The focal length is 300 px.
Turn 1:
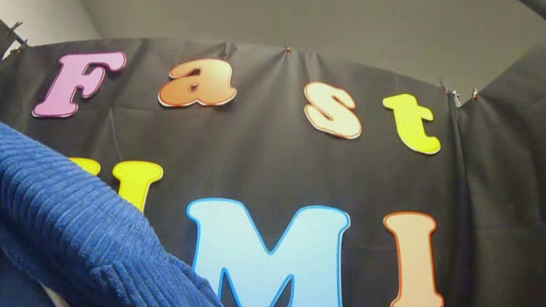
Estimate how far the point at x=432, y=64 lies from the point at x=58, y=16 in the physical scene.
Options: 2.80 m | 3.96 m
2.80 m
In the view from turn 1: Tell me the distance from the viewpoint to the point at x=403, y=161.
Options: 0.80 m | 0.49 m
0.80 m
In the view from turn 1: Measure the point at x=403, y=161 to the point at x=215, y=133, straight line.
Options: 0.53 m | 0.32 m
0.53 m
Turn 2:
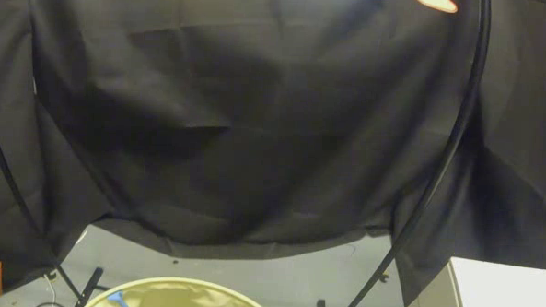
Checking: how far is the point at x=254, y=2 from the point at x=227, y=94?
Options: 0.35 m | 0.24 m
0.35 m
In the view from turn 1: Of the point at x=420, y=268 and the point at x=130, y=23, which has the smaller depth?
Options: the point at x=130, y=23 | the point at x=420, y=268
the point at x=420, y=268
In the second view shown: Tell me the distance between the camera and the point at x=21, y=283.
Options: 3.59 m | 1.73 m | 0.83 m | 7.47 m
0.83 m
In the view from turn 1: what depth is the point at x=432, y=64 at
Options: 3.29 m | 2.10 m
2.10 m
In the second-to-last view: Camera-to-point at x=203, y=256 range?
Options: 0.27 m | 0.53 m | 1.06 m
0.53 m
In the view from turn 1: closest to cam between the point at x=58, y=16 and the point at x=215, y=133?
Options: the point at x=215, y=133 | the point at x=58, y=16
the point at x=215, y=133
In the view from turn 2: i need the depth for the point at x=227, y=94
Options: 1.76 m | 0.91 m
0.91 m
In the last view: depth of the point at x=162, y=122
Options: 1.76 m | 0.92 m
0.92 m
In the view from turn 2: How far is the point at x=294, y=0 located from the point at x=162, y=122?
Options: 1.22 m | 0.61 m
0.61 m
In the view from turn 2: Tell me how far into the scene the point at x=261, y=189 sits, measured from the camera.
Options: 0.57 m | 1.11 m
1.11 m
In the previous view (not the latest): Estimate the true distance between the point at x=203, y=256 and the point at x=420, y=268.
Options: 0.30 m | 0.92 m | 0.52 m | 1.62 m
0.52 m
